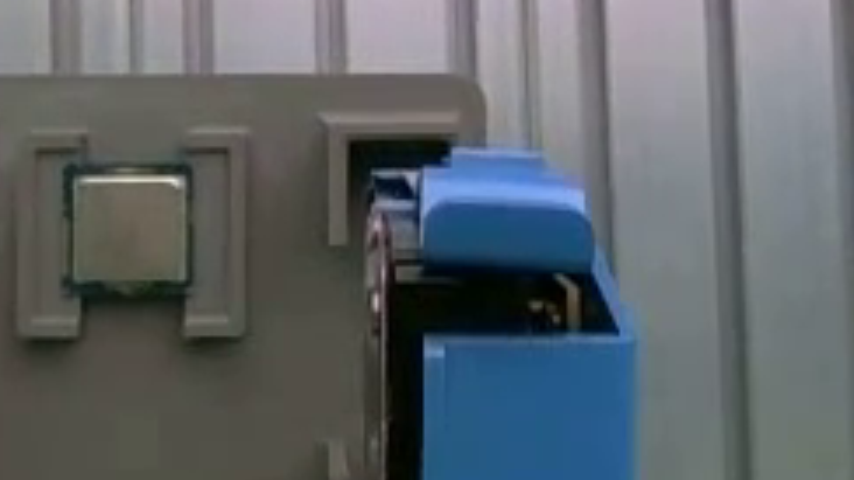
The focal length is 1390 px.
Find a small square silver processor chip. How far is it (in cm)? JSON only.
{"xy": [127, 215], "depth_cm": 38.9}
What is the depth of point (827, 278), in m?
0.42
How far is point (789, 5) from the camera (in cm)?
42.4
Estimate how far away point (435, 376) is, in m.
0.12
